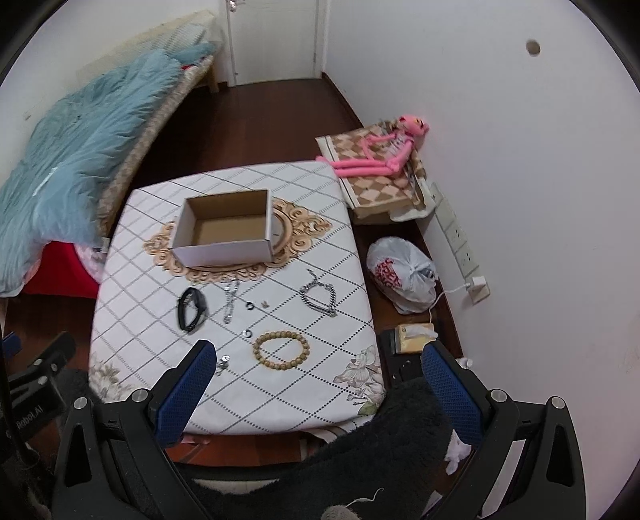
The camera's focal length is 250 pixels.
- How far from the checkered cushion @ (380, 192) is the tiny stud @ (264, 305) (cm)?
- around 64.7 cm
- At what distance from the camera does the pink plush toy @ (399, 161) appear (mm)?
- around 767 mm
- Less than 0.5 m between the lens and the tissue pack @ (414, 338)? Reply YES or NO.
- NO
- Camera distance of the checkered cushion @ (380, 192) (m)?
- around 0.851 m
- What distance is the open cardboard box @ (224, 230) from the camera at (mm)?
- around 472 mm
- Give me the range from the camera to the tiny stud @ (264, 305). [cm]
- around 40.4 cm
